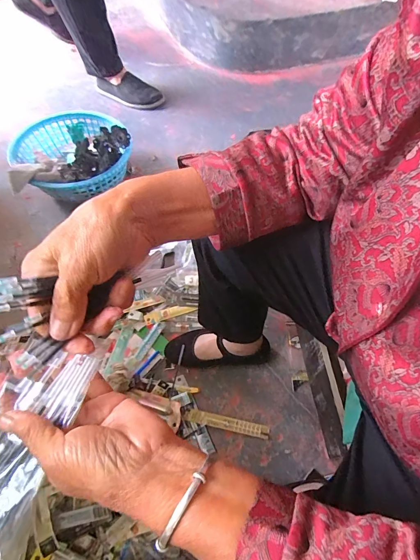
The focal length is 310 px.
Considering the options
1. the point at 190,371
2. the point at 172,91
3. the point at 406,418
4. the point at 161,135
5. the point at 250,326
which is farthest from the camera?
the point at 172,91

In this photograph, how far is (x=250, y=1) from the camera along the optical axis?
131.8cm

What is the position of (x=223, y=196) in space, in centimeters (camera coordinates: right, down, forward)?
(1.6, -6.9, 28.0)

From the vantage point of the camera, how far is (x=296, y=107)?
1.274m

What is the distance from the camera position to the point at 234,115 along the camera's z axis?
1219 mm

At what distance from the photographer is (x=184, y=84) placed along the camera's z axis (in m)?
1.348

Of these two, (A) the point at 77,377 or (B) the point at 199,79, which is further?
(B) the point at 199,79

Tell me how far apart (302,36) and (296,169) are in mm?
1365

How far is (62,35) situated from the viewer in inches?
56.57

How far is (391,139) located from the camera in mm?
193

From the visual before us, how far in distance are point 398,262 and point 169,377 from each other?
23.10 inches

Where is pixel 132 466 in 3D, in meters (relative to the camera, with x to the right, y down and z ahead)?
(-0.046, 0.119, 0.195)

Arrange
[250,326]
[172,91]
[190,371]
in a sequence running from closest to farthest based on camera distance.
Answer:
[250,326] → [190,371] → [172,91]

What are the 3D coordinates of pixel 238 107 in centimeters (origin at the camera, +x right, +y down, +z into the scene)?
(12.7, -63.9, 124.5)

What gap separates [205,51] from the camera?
1.385 m

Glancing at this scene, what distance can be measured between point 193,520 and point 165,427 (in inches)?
2.48

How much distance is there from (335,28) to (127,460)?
1.698 m

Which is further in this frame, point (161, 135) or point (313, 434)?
point (161, 135)

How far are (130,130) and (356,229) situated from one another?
1092mm

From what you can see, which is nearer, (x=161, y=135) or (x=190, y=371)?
(x=190, y=371)

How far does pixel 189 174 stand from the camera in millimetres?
277

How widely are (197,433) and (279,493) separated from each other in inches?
18.67

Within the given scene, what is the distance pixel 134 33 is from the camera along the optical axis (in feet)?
5.049
